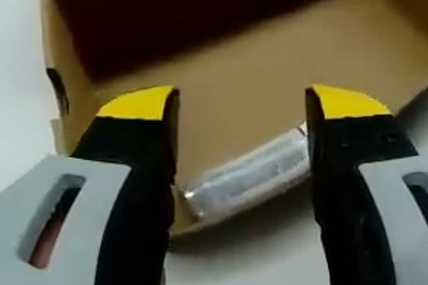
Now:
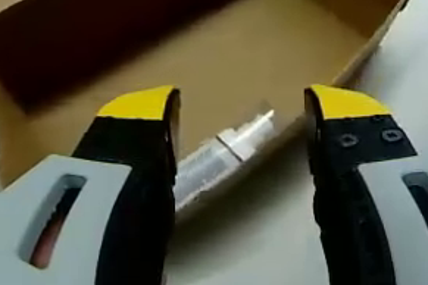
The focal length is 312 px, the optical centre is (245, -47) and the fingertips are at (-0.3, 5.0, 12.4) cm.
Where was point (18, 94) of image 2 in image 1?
[90, 61]
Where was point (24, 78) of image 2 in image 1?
[99, 45]
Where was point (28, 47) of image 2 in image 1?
[112, 15]
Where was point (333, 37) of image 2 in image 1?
[415, 48]
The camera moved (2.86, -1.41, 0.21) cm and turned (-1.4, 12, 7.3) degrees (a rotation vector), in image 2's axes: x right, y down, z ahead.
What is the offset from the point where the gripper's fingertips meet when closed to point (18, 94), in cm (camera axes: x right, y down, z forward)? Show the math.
In image 1: (90, 61)
Lens distortion: too large to triangulate
Estimated depth: about 17.7 cm
Right of the camera: about -17.8 cm
Down from the camera: about 11.2 cm
From the fingertips = (right, down, depth) - fingertips = (-17.8, 11.2, 17.7) - (-0.3, 5.0, 12.4) = (-17.5, 6.2, 5.3) cm
Between the fingers? no
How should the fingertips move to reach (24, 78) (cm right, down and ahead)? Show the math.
In image 1: (99, 45)
Lens distortion: too large to triangulate
Estimated depth: about 17.9 cm
Right of the camera: about -16.9 cm
Down from the camera: about 9.6 cm
From the fingertips = (right, down, depth) - fingertips = (-16.9, 9.6, 17.9) - (-0.3, 5.0, 12.4) = (-16.6, 4.6, 5.5) cm
Between the fingers? no
